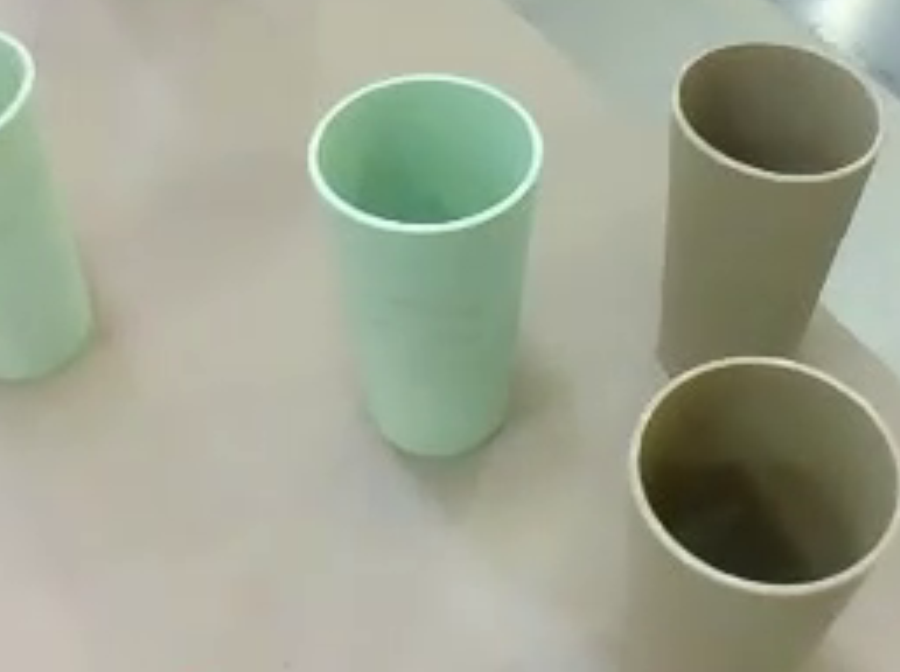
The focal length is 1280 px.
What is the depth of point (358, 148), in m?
0.52
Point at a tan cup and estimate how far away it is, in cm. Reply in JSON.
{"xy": [768, 477], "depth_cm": 44.6}
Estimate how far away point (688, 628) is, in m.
0.39
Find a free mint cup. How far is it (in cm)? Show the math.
Location: (425, 162)
Endpoints: (341, 266), (523, 266)
Apparent size = 523 - 341 = 182 px
Physical size: about 7.0 cm
Distance from the camera = focal length * physical size / apparent size = 1280 * 7.0 / 182 = 49.2 cm
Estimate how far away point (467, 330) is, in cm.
50.4
